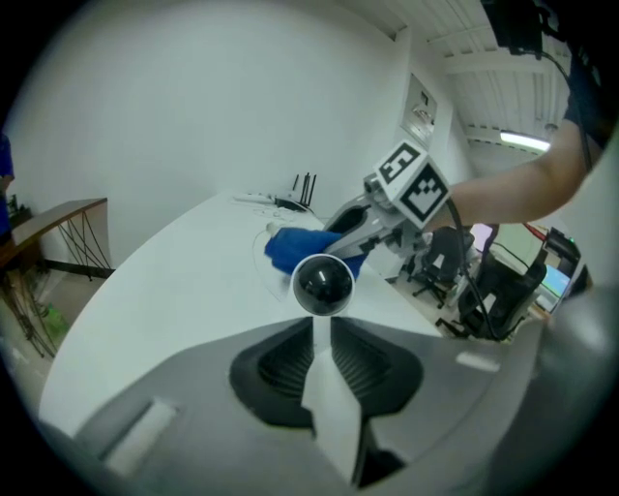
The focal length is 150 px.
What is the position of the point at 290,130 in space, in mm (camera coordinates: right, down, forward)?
(-150, -729, 770)

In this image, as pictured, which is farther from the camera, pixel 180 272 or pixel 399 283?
pixel 399 283

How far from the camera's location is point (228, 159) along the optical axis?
0.726m

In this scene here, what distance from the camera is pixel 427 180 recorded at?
121 millimetres

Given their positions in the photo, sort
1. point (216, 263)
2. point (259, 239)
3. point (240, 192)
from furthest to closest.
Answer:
point (240, 192) > point (259, 239) > point (216, 263)

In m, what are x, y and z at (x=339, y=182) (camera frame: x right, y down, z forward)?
(0.196, -0.488, 1.059)

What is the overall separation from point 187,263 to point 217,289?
0.099m

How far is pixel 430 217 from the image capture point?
0.143 meters

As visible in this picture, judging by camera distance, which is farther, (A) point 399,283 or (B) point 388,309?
(A) point 399,283

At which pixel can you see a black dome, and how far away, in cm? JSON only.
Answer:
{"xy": [323, 284], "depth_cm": 13.0}

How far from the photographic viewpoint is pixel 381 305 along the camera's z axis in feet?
0.833

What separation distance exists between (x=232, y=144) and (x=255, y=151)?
146 mm

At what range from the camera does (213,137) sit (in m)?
0.624

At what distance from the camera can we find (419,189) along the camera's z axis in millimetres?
126

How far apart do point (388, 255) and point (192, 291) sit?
152.0 cm

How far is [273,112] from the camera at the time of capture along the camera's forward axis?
68.1 centimetres

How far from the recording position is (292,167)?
0.893 m

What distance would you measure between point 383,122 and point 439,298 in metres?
2.067
